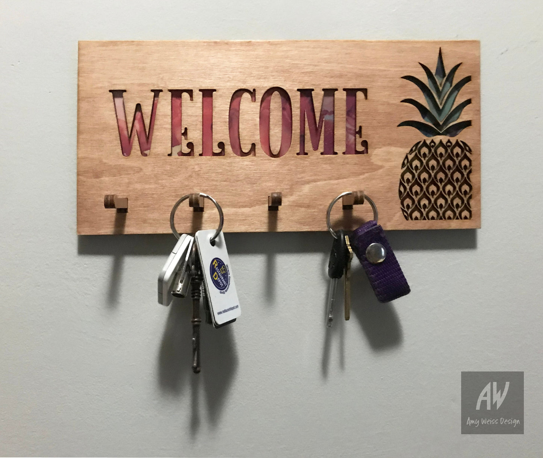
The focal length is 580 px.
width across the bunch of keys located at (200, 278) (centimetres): 4
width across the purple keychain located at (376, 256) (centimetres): 2
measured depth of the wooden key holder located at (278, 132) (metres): 0.37
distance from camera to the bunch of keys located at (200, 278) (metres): 0.35
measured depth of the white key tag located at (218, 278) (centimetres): 35
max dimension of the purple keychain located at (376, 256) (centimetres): 7
